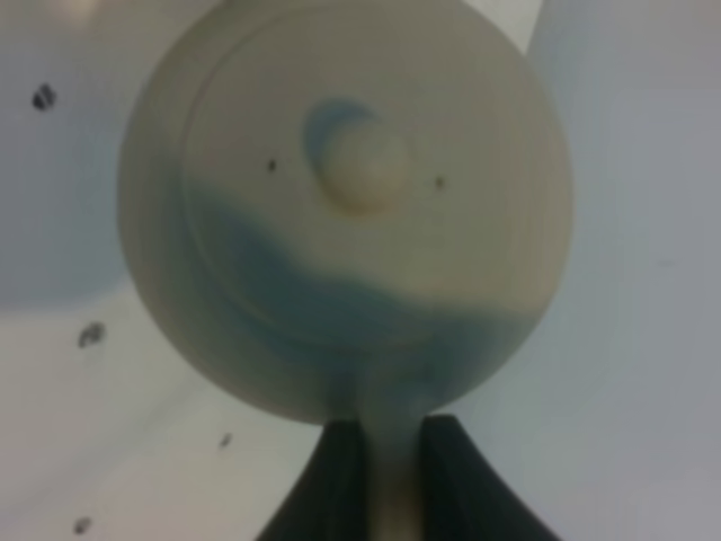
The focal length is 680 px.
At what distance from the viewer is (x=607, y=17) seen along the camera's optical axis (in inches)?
15.42

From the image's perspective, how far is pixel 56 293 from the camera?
0.21 metres

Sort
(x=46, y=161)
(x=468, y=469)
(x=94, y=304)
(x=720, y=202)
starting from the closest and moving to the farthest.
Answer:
(x=468, y=469) < (x=46, y=161) < (x=94, y=304) < (x=720, y=202)

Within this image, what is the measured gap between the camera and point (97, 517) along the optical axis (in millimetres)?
271

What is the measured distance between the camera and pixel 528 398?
1.574 feet

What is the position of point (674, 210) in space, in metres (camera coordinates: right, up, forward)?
(0.183, 0.037, 0.397)

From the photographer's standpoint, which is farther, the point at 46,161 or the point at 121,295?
the point at 121,295

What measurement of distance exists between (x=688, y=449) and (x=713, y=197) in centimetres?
15.9

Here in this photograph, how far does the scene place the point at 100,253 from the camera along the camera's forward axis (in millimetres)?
216

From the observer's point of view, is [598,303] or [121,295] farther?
[598,303]

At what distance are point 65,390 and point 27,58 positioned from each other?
0.364ft

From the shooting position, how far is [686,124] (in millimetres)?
383

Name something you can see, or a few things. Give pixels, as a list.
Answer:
- brown teapot (344, 203)

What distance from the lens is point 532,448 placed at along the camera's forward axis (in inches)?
19.22

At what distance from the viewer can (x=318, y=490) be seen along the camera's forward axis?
0.09m

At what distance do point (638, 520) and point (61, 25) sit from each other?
449 millimetres

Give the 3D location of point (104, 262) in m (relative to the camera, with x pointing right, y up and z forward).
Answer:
(-0.081, 0.004, 0.218)
